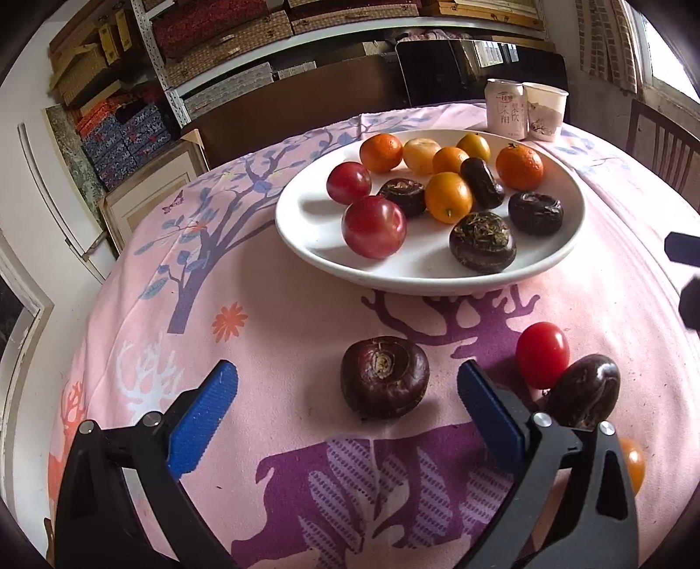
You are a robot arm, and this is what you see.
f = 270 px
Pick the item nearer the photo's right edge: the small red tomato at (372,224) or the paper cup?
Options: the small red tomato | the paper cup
the paper cup
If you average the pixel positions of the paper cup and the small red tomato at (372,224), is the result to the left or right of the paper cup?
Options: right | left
left
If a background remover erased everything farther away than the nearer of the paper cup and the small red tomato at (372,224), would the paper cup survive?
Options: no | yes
no
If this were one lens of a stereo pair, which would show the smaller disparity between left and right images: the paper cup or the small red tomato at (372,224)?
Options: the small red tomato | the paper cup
the paper cup
